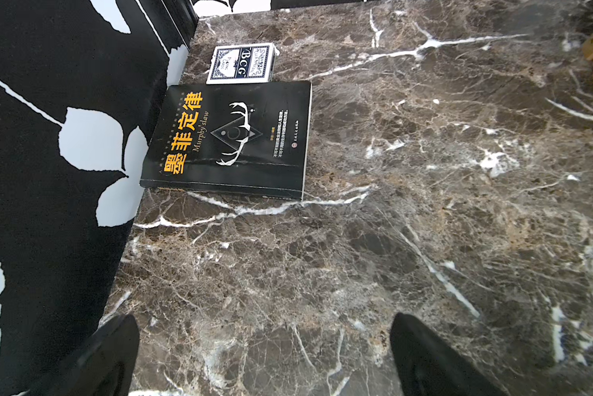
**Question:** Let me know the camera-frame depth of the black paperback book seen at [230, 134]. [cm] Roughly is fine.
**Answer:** 34

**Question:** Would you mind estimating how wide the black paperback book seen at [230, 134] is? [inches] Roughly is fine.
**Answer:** 6

